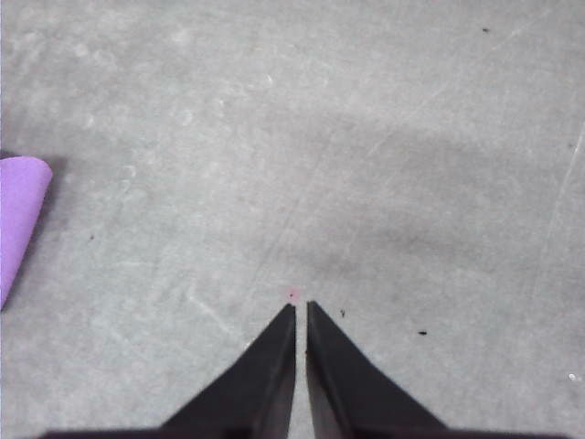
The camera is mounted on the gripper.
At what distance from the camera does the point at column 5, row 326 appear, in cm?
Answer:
Maybe 29.7 centimeters.
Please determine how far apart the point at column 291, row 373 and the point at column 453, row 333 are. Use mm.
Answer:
I get 203 millimeters.
